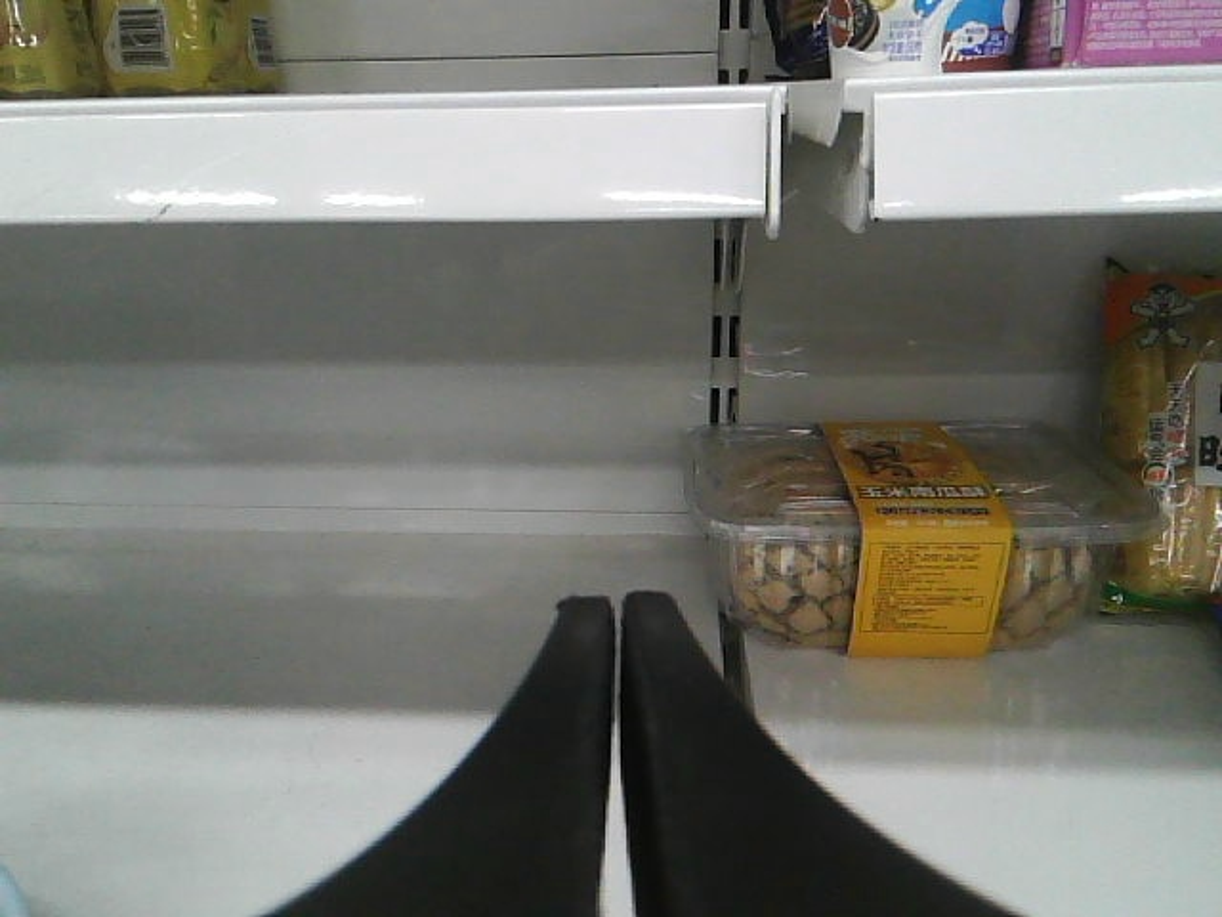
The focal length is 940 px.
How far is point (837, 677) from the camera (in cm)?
50.3
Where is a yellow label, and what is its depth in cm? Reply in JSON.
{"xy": [898, 537], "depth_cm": 47.1}
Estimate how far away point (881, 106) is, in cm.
21.1
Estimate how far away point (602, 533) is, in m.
0.67
